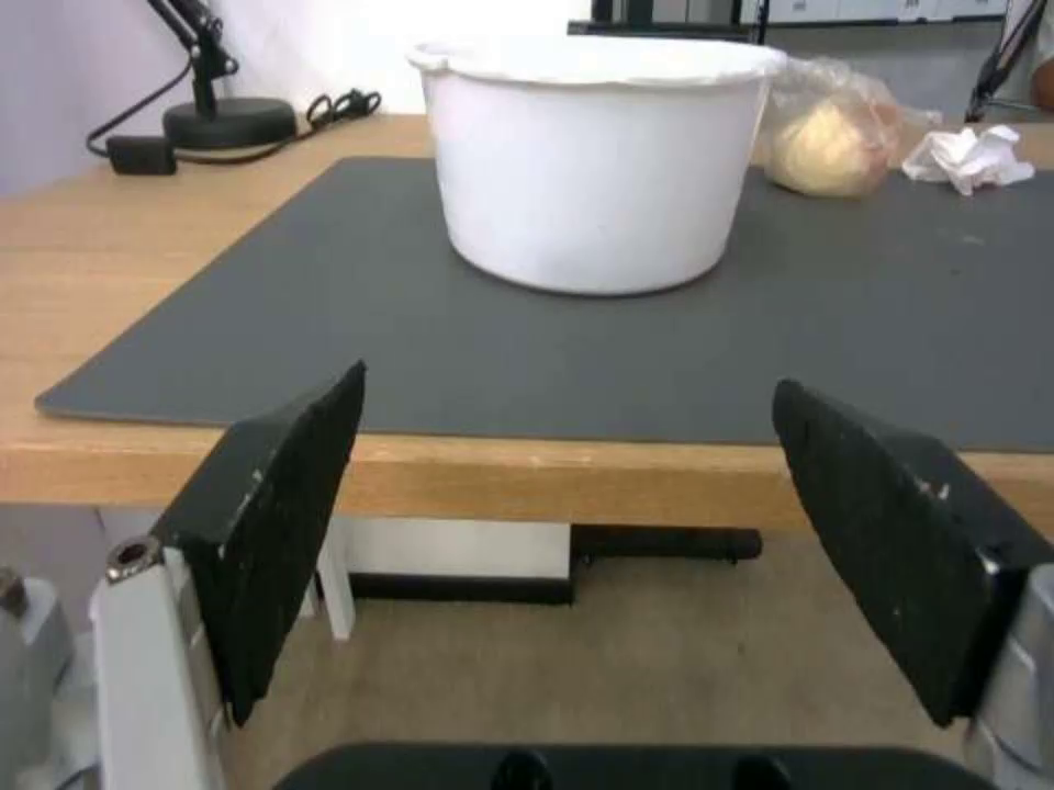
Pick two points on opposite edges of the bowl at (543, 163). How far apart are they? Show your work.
Physical size ≈ 17.6 cm
Endpoints: (434, 159), (745, 171)
Apparent size = √((745 − 434)² + (171 − 159)²) = 311 px
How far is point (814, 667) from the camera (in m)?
1.068
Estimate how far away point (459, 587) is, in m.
1.163
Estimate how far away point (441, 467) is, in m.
0.203
